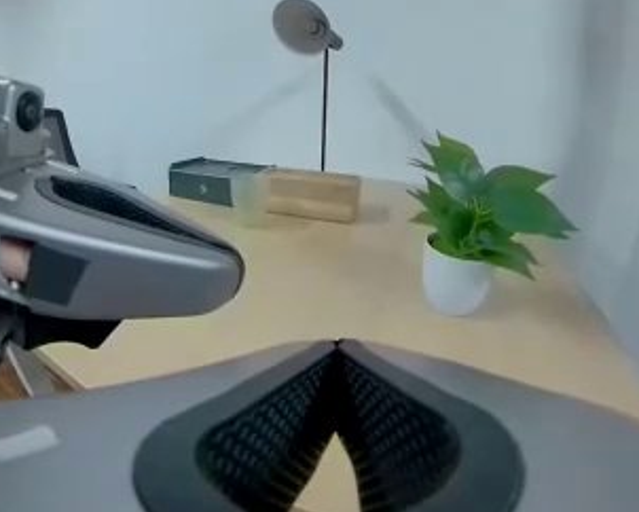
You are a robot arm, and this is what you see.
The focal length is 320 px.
Measured from the camera, the plant at <477, 216> is 0.319 m away.
As far as I can tell, point <261, 328> is 0.354 m from the camera.
Point <121, 56> is at a depth of 1.218 m.
Between point <70, 269> and point <331, 320>, the one closer to the camera is point <70, 269>.
